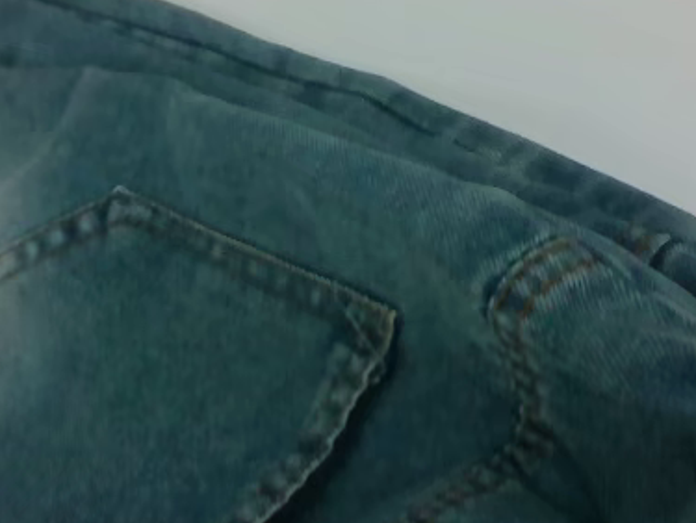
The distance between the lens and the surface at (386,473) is 11 inches.
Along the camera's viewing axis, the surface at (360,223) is 12 inches out.
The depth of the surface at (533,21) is 13 inches.
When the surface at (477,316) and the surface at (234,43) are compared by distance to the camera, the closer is the surface at (477,316).
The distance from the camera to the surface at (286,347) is 12 inches.
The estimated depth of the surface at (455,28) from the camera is 14 inches.
